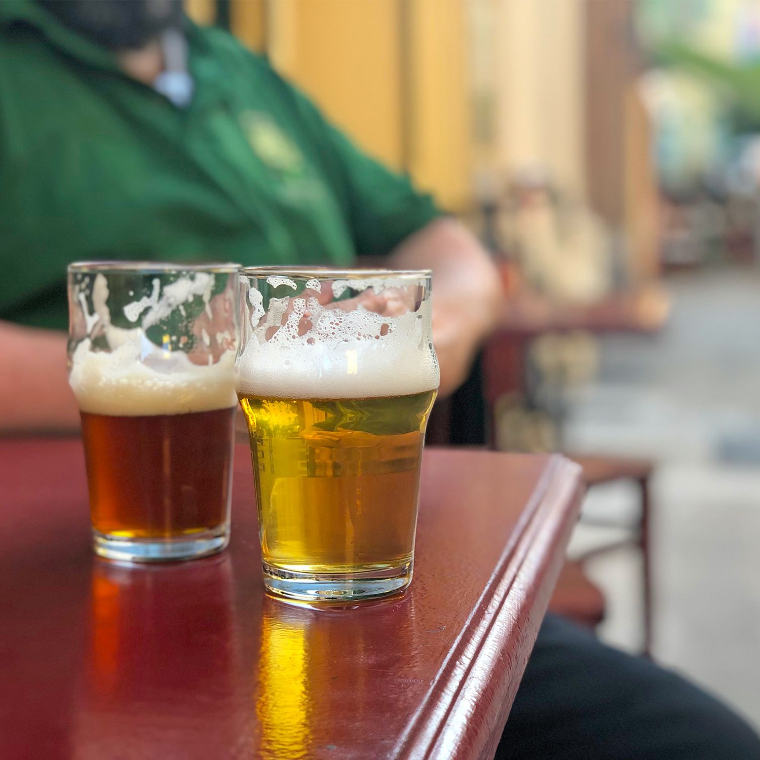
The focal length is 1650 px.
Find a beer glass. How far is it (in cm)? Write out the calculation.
Pixel: (336, 424)
Opposite edges: (336, 269), (339, 598)
Size in pixels = √((339 - 336)² + (598 - 269)²) = 329 px
Actual size ≈ 14.5 cm
Distance = focal length × actual size / size in pixels = 1650 × 14.5 / 329 = 72.7 cm
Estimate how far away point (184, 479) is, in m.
0.796
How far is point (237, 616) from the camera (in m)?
0.711
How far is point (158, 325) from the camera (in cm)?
80.1
